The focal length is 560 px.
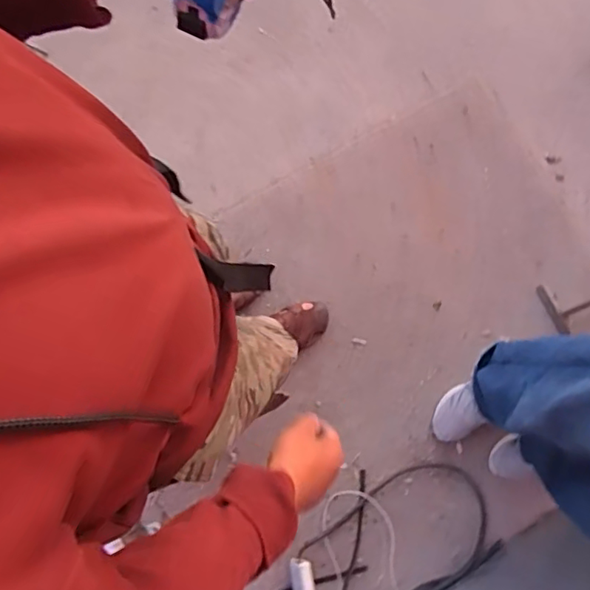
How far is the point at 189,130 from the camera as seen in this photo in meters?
1.468

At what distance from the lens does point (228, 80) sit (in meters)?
1.500

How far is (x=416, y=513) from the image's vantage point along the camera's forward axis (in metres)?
1.370

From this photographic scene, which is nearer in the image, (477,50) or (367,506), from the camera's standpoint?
(367,506)

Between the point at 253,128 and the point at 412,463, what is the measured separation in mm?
952

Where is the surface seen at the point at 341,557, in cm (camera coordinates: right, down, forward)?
(11.1, 62.4, 136.2)

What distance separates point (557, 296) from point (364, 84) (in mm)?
757

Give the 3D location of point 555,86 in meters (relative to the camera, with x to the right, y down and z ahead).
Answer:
(0.722, -0.576, 1.513)

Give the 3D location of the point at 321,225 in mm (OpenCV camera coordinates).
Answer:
(69, -180, 1454)

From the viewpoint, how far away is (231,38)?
4.878 ft

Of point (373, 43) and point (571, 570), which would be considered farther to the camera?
point (373, 43)

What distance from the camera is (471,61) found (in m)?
1.524

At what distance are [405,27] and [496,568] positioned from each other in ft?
4.753

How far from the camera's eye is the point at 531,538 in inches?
57.88

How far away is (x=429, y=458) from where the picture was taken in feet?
4.546

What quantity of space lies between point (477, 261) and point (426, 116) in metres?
0.418

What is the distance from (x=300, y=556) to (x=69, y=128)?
1.254 m

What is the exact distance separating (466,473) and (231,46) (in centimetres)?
125.7

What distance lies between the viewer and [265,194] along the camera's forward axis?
145.4 cm

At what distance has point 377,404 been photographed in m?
1.421
